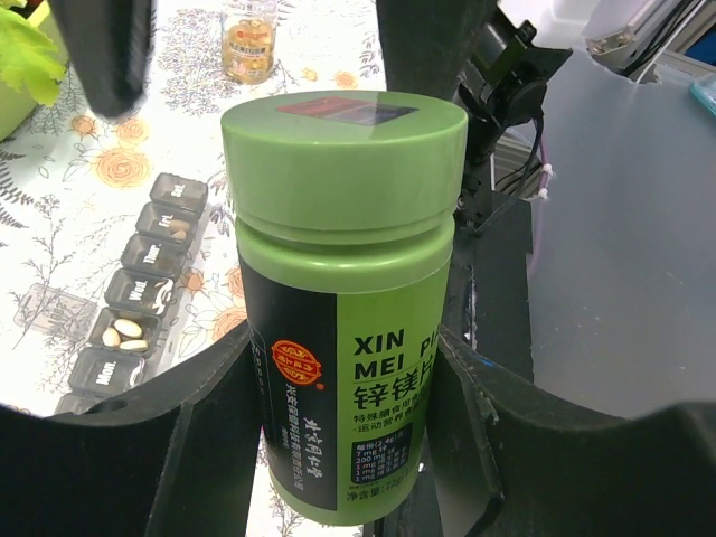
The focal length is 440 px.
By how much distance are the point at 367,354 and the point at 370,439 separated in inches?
1.08

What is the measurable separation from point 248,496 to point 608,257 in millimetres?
446

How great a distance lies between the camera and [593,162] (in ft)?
1.665

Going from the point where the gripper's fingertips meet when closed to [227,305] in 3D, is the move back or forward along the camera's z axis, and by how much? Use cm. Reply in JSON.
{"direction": "forward", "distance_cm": 17.9}

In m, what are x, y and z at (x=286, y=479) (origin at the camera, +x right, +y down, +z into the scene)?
(-0.017, 0.058, 0.122)

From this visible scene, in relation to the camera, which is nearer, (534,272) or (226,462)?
(226,462)

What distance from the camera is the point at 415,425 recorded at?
0.373 feet

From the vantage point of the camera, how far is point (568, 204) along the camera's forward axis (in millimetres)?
466

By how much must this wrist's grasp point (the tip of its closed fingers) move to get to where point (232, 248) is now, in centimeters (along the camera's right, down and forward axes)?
(-9.2, -3.7, 20.0)

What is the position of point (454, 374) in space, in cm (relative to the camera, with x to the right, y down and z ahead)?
(2.3, 2.2, 9.7)

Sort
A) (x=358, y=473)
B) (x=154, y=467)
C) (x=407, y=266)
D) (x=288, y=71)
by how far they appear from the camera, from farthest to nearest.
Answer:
(x=288, y=71) > (x=358, y=473) > (x=407, y=266) > (x=154, y=467)

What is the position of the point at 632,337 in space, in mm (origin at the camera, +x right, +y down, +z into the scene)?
(266, 61, 407)

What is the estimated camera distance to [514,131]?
0.493m

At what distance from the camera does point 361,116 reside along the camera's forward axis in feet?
0.280

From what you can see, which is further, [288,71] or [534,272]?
[288,71]

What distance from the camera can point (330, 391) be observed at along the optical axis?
0.315ft

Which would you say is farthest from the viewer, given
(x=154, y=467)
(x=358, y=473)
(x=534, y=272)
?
(x=534, y=272)

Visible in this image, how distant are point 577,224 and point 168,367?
16.22 inches

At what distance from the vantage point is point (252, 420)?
0.119 m

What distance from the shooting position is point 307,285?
82 millimetres

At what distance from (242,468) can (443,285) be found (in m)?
0.067

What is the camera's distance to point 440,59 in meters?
0.124

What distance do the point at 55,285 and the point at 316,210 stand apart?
1.005 ft

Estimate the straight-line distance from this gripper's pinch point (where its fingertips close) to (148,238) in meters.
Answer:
0.220

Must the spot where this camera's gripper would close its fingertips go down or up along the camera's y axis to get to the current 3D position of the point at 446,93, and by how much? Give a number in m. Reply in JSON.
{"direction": "up", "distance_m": 0.071}

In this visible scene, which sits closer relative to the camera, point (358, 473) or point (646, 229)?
point (358, 473)

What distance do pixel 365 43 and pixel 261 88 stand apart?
0.499ft
